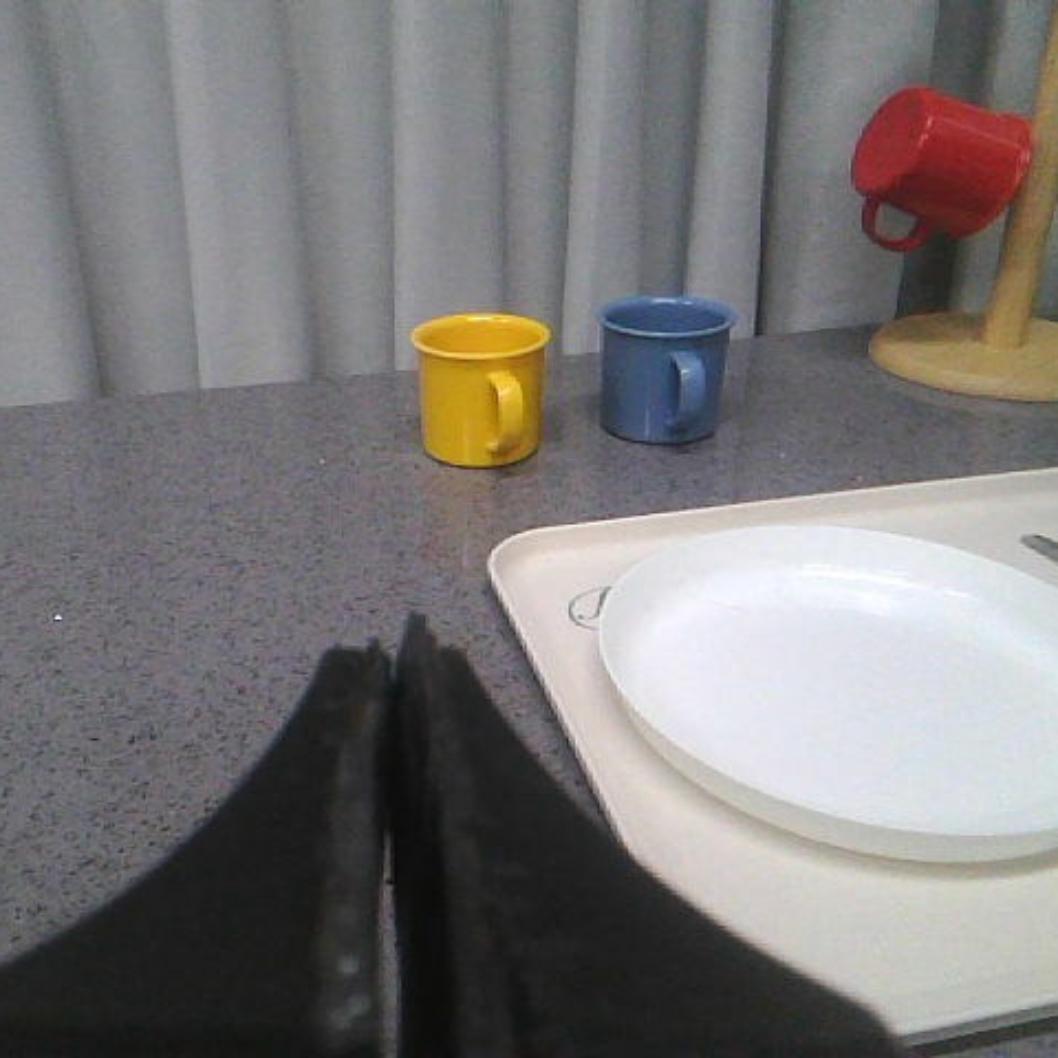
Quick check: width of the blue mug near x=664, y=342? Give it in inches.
2.6 in

